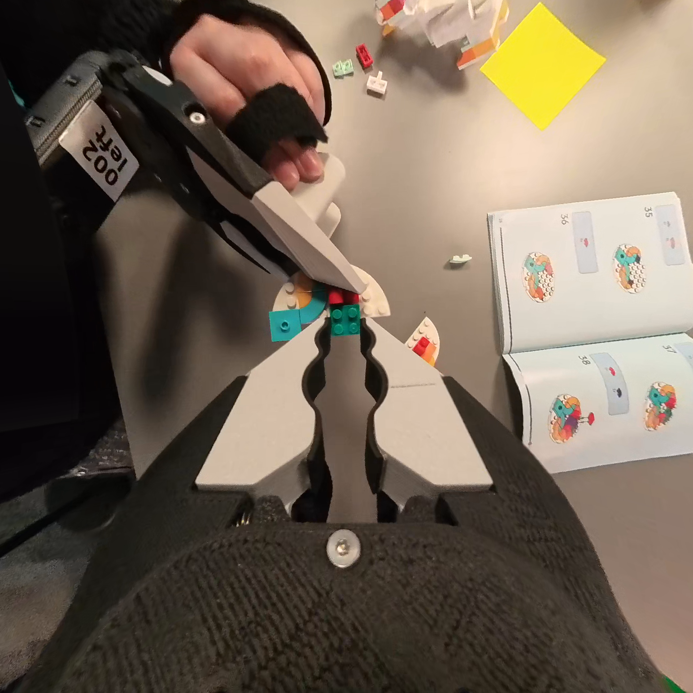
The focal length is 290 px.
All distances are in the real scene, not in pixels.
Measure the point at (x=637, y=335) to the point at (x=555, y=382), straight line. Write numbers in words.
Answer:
ninety-seven millimetres
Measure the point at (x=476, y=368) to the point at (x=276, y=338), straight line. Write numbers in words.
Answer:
one hundred ninety-two millimetres
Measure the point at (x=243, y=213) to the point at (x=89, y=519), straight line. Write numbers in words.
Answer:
one thousand one hundred ninety-nine millimetres
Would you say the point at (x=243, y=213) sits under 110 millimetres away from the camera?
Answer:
no
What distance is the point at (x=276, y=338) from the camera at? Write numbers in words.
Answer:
one hundred fifty-four millimetres
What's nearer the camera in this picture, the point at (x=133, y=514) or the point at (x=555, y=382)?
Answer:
the point at (x=133, y=514)
